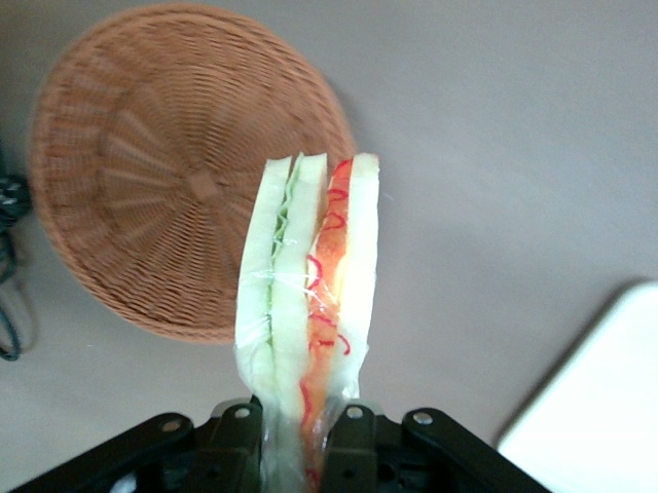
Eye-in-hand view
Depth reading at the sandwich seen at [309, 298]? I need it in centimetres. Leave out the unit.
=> 14.8
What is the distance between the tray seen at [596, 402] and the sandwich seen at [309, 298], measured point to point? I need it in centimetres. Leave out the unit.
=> 43.6
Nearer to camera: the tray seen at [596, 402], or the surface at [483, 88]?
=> surface at [483, 88]
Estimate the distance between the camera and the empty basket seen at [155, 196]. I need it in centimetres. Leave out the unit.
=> 39.0
